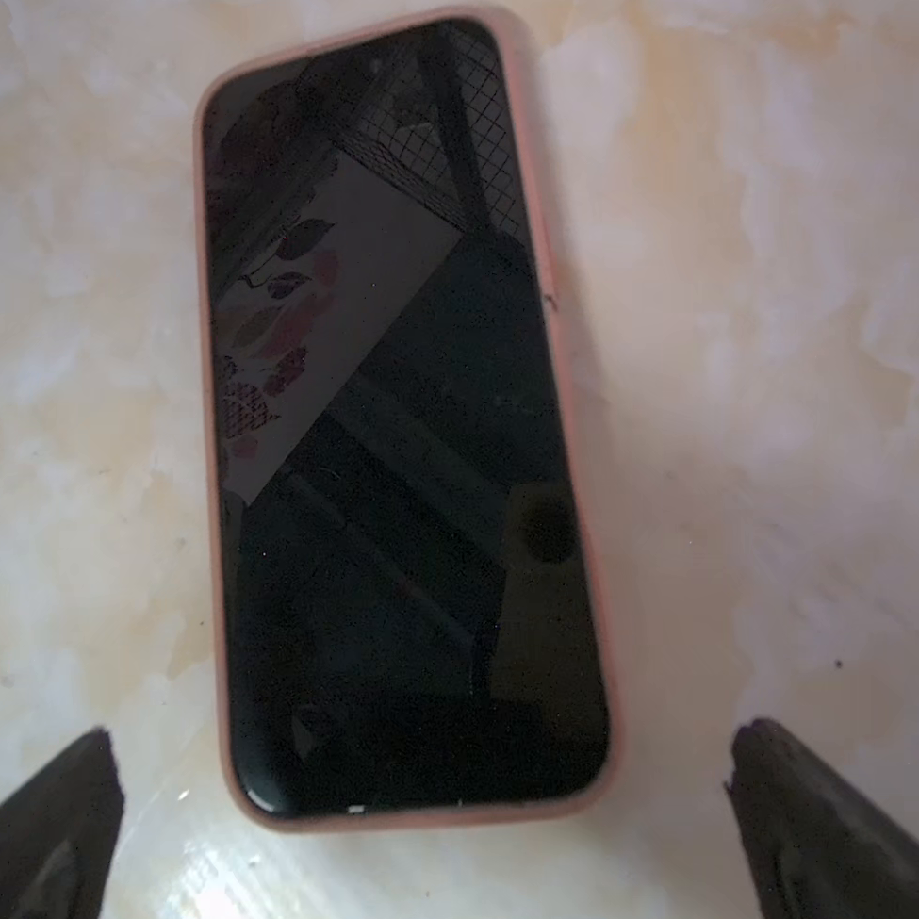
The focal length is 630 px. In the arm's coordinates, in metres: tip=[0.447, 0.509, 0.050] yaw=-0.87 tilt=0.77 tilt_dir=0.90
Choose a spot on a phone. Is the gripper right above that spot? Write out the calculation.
Phone: at (404, 581)
Spot straight below the gripper: (452, 741)
Offset right in the image ~ -0.009 m
Offset up in the image ~ 0.026 m
Image right, in the arm's axes = (cos(yaw), sin(yaw)) = (cos(-0.87), sin(-0.87)) = (0.645, -0.764)
Image up, in the arm's axes = (-sin(yaw), cos(yaw)) = (0.764, 0.645)
Move = offset right * image right + offset up * image up = -0.009 * (0.645, -0.764) + 0.026 * (0.764, 0.645) = (0.014, 0.024) m
Target = tip + move = (0.447, 0.509) + (0.014, 0.024) = (0.461, 0.533) m
Distance to move = sqrt(0.014**2 + 0.024**2) = 0.028 m
Lined up (within 0.02 m)? 0.028 >= 0.02, so no
